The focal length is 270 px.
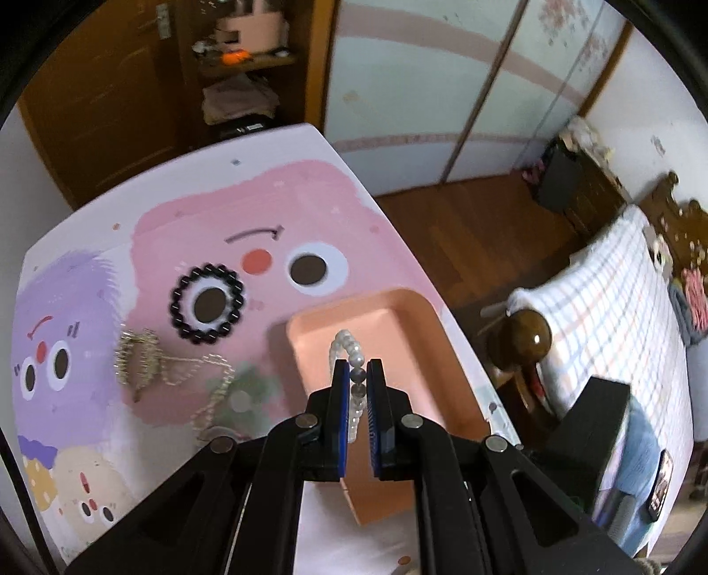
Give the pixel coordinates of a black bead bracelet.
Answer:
[206,303]

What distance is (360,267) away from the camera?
0.975 feet

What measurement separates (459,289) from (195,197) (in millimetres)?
1050

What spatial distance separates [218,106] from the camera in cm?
74.3

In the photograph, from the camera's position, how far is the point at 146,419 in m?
0.190

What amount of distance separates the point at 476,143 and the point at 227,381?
5.032 feet

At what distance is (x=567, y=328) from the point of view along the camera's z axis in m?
0.482

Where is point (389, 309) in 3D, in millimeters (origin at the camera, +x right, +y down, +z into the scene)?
(38, 10, 274)

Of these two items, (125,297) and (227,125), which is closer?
(125,297)

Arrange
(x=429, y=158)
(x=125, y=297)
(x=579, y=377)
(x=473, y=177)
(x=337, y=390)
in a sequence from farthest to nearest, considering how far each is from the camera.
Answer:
(x=473, y=177), (x=429, y=158), (x=579, y=377), (x=125, y=297), (x=337, y=390)

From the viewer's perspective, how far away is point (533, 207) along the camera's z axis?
152.1 cm

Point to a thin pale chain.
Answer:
[226, 381]

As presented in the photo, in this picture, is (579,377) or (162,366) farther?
(579,377)

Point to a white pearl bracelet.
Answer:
(350, 350)

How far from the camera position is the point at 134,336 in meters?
0.219

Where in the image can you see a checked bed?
(620,319)

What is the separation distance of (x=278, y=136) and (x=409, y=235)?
2.925 feet

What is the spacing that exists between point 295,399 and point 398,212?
117.9 cm

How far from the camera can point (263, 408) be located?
0.717 feet

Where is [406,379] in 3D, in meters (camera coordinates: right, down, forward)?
(0.052, 0.075, 0.246)

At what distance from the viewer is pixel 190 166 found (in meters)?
0.342
